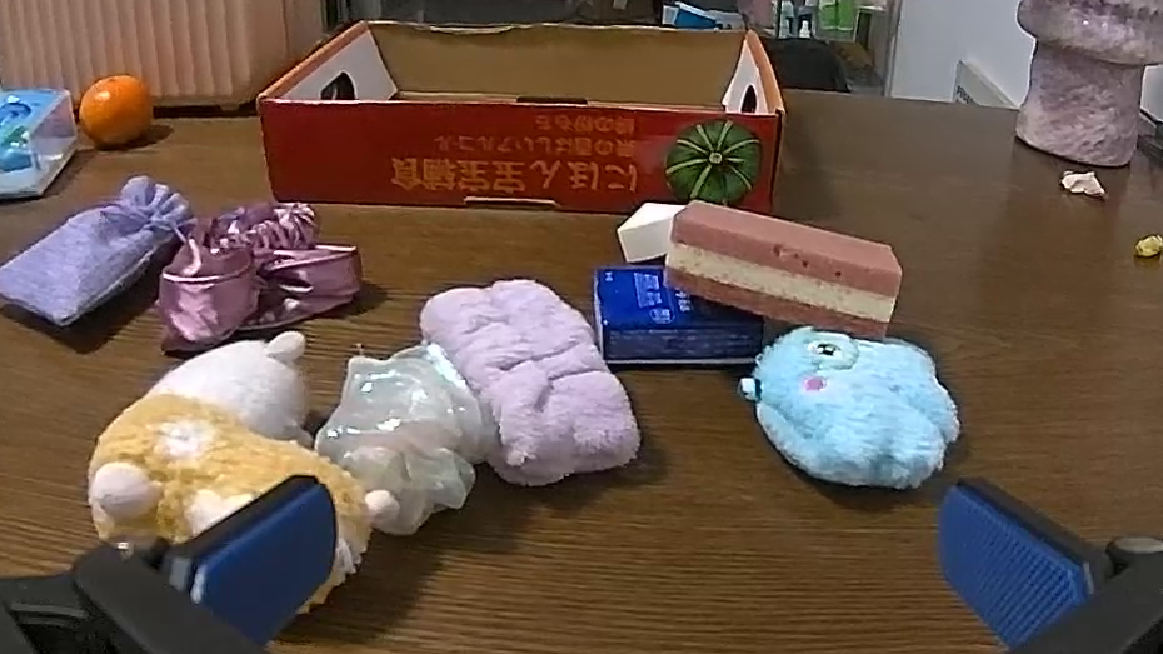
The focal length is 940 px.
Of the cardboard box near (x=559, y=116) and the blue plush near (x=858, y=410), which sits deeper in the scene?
the cardboard box

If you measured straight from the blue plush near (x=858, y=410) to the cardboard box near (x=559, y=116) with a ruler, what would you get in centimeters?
about 28.4 centimetres

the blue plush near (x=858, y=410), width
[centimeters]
about 9.1 centimetres

